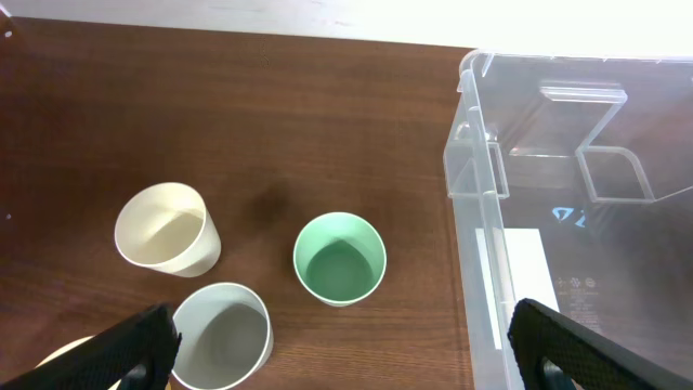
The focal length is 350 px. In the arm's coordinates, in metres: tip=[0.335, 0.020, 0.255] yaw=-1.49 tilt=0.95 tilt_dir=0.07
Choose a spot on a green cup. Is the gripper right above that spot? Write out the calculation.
Green cup: at (340, 258)
Spot straight below the gripper: (339, 365)
Offset right in the picture ≈ -0.001 m
Offset up in the picture ≈ 0.100 m
Picture right, in the arm's axes = (cos(yaw), sin(yaw)) = (cos(-1.49), sin(-1.49)) = (0.081, -0.997)
Picture up, in the arm's axes = (-sin(yaw), cos(yaw)) = (0.997, 0.081)
Move = offset right · picture right + offset up · picture up = -0.001 · (0.081, -0.997) + 0.100 · (0.997, 0.081) = (0.100, 0.009) m
New position = tip + move = (0.335, 0.020) + (0.100, 0.009) = (0.435, 0.029) m
Length of the move = √(0.100² + 0.009²) = 0.100 m
Lined up (within 0.02 m)? 0.100 ≥ 0.02, so no
